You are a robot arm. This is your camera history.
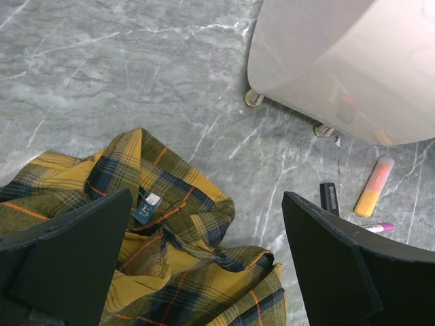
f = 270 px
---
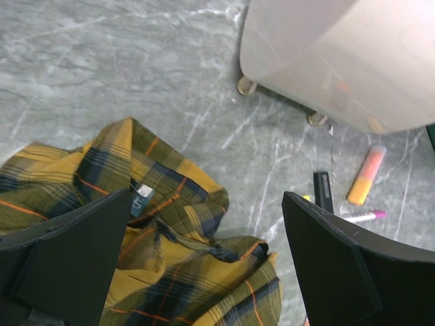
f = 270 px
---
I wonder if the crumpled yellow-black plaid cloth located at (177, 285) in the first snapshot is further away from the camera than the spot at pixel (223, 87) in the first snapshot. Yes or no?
no
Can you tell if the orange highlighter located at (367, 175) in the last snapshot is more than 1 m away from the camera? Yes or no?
no
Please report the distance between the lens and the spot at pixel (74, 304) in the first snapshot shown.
0.092 m
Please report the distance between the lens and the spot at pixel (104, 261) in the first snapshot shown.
0.117 m
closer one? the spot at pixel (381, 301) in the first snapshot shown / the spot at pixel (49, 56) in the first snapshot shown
the spot at pixel (381, 301) in the first snapshot shown
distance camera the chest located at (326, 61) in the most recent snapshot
0.210 m
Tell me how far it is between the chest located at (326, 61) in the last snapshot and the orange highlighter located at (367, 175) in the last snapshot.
0.281 m
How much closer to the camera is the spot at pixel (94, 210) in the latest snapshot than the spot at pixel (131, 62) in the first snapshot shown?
0.198 m
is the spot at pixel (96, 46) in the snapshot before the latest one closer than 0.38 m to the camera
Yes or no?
yes
